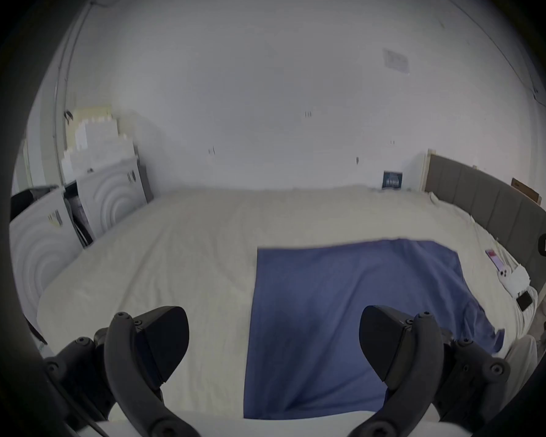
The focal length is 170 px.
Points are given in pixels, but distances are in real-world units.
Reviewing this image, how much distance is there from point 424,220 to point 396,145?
656 mm

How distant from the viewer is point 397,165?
1.014m

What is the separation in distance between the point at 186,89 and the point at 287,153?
843 millimetres

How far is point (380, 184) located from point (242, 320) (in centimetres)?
123.2

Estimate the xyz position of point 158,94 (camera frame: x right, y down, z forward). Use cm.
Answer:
(-83.7, -91.4, 87.7)

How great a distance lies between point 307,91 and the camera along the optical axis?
86.8cm

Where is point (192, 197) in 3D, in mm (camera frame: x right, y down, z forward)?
(-493, -131, 985)

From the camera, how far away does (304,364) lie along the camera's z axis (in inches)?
8.66

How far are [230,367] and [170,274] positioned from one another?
308 mm

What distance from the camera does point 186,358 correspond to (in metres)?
0.220

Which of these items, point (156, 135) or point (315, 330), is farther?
point (156, 135)

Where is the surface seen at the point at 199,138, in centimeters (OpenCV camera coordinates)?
(-49.6, -54.4, 103.9)

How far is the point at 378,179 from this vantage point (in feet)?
3.530

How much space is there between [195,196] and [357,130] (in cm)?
111.1

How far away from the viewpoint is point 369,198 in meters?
0.859

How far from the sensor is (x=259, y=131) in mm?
1006

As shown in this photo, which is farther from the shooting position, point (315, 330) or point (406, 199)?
point (406, 199)

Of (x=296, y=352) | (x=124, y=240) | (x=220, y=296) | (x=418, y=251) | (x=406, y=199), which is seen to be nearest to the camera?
(x=296, y=352)

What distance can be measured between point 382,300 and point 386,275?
3.33 inches

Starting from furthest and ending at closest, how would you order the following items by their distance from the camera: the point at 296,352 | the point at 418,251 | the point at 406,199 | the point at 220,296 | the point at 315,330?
1. the point at 406,199
2. the point at 418,251
3. the point at 220,296
4. the point at 315,330
5. the point at 296,352

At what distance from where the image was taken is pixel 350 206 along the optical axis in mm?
772

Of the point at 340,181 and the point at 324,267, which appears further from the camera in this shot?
the point at 340,181

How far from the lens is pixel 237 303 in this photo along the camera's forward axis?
13.60 inches
